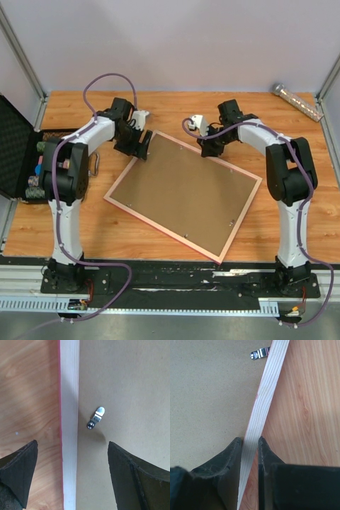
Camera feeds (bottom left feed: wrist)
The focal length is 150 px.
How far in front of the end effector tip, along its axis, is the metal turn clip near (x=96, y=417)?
2.4 cm
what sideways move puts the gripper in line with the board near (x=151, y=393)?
7.9 cm right
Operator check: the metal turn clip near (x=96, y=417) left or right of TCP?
Right
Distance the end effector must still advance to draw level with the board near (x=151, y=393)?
4.2 cm
